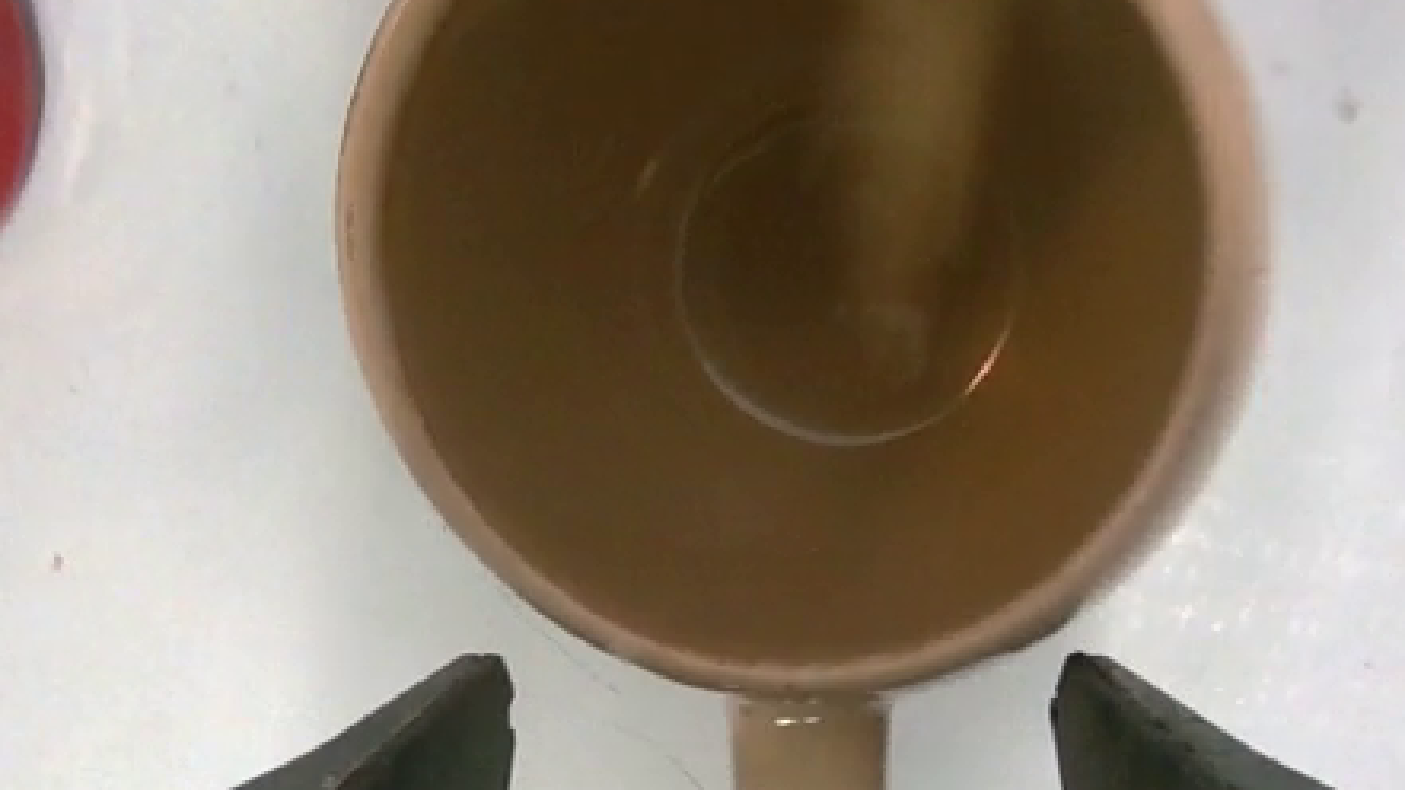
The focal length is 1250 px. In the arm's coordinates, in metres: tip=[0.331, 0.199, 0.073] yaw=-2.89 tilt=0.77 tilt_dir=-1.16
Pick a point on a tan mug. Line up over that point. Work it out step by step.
Tan mug: pixel (801, 205)
Going straight down, the gripper lands at: (781, 686)
Gap right in the picture ≈ -0.004 m
Gap up in the picture ≈ 0.063 m
Picture right, in the arm's axes = (cos(yaw), sin(yaw)) = (cos(-2.89), sin(-2.89)) = (-0.969, -0.249)
Picture up, in the arm's axes = (-sin(yaw), cos(yaw)) = (0.249, -0.969)
Move = gap right × picture right + gap up × picture up = -0.004 × (-0.969, -0.249) + 0.063 × (0.249, -0.969) = (0.020, -0.060) m
New position = tip + move = (0.331, 0.199) + (0.020, -0.060) = (0.351, 0.139) m
Distance to move = √(0.020² + (-0.060)²) = 0.063 m
Lined up before moving (within 0.02 m)? 0.063 ≥ 0.02, so no
